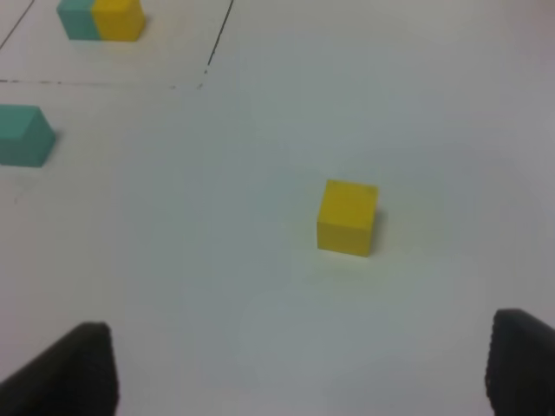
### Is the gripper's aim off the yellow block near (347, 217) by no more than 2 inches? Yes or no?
no

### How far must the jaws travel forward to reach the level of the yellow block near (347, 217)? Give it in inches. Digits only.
10.0

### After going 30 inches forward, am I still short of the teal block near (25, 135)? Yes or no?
no

